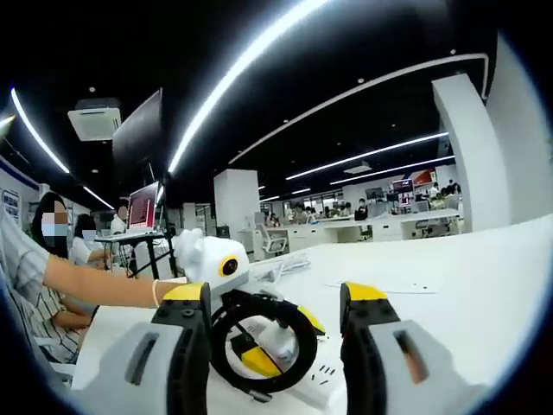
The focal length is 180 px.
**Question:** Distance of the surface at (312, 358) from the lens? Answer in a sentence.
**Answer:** The surface at (312, 358) lies at roughly 12 cm from the camera.

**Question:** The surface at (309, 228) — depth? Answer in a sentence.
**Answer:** The depth of the surface at (309, 228) is 293 cm.

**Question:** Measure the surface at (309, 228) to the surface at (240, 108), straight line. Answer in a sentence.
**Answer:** Between the surface at (309, 228) and the surface at (240, 108), the distance is 235 cm.

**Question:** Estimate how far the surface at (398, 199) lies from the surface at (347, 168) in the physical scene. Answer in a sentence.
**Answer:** Taking depth into account, the surface at (347, 168) and the surface at (398, 199) are 176 cm apart.

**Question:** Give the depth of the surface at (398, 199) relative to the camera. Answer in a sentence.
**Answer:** The distance from the camera to the surface at (398, 199) is 416 cm.

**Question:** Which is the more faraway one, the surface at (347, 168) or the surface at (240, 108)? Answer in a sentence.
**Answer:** Of the surface at (347, 168) and the surface at (240, 108), the more remote from the camera is the surface at (347, 168).

